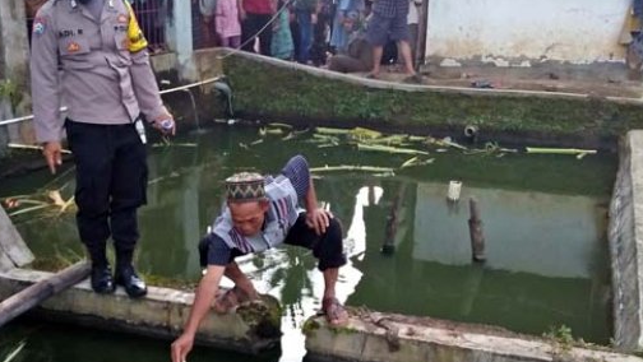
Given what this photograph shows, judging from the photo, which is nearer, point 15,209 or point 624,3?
point 15,209

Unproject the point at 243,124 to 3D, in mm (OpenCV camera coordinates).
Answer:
(-1168, -844, 11542)

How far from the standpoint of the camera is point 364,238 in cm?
683

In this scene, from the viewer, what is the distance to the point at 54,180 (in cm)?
827

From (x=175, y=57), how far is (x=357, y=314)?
24.5ft

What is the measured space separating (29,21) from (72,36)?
530 cm

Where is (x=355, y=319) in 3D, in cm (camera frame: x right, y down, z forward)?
(19, 77, 432)

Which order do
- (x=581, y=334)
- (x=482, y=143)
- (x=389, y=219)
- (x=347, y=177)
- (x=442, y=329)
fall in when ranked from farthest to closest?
(x=482, y=143), (x=347, y=177), (x=389, y=219), (x=581, y=334), (x=442, y=329)

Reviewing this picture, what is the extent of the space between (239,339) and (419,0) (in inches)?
361

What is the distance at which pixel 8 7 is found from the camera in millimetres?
8091

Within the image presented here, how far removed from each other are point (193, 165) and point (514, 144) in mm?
4227

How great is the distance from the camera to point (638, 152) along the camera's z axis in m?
8.20

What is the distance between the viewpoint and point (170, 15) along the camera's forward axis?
11.0 metres

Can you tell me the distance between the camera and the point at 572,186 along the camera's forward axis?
870cm

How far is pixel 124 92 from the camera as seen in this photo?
4.20m

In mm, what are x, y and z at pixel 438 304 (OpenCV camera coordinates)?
(822, 871, 5553)

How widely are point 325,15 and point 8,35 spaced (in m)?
6.56

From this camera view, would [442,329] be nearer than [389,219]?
Yes

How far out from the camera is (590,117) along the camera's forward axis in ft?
33.1

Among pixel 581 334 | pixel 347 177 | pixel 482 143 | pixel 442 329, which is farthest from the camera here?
pixel 482 143

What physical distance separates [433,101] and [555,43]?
2.65 metres

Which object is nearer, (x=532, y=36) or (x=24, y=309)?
(x=24, y=309)

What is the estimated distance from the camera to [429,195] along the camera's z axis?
827 cm
